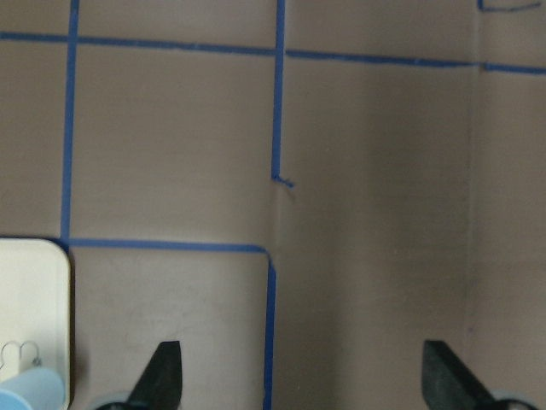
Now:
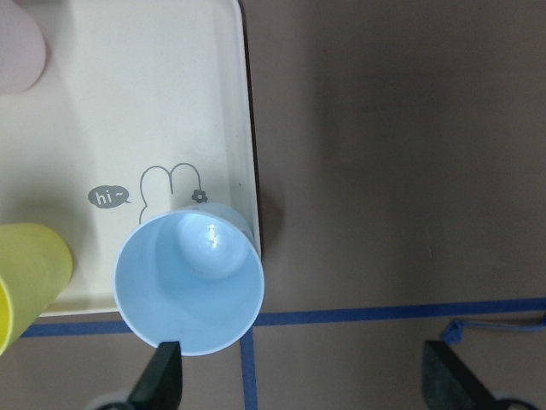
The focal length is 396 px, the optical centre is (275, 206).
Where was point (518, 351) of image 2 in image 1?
out of view
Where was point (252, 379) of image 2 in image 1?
out of view
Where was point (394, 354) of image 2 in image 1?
out of view
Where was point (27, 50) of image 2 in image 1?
out of view
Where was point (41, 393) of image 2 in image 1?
out of view
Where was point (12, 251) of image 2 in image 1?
out of view
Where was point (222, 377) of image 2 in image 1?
out of view
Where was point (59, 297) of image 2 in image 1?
out of view
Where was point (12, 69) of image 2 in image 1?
out of view
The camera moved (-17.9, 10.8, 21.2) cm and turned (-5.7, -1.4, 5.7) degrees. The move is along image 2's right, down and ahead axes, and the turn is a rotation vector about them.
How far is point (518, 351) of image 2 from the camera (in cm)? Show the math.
Match in image 1: out of view, so can't triangulate
Depth by eye: about 30.0 cm
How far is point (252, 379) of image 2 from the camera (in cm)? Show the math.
Match in image 1: out of view, so can't triangulate
Depth by eye: about 30.2 cm
